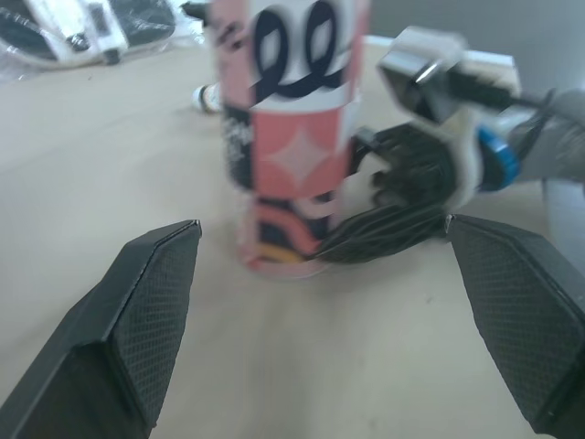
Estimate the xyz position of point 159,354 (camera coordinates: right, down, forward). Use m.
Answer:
(-0.026, 0.027, 0.070)

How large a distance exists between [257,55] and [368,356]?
143 millimetres

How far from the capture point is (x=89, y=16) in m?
0.471

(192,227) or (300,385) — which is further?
(300,385)

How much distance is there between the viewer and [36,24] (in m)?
0.437

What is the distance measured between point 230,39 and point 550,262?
13.0 centimetres

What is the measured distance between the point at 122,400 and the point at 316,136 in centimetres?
12.5

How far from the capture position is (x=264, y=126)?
0.510 ft

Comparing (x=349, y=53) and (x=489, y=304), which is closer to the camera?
(x=489, y=304)

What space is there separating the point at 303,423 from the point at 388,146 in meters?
0.166

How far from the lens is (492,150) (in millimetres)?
225

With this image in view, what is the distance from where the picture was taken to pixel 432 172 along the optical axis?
0.212m

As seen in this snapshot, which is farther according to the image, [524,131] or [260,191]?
[524,131]

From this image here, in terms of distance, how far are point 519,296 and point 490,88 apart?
0.146 m

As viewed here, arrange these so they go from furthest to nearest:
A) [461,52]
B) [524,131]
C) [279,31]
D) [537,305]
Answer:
1. [524,131]
2. [461,52]
3. [279,31]
4. [537,305]

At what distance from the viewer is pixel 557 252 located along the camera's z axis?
69mm

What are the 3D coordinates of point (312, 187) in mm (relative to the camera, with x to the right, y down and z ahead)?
(9, -15, 173)

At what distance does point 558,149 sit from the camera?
24.4 centimetres

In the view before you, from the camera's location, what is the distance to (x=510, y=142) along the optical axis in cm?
24.5

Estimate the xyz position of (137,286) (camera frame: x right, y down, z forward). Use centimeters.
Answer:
(-2.8, 1.2, 6.4)

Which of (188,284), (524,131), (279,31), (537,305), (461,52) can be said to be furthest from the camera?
(524,131)

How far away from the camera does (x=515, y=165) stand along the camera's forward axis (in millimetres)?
229

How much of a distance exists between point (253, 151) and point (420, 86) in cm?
9.6
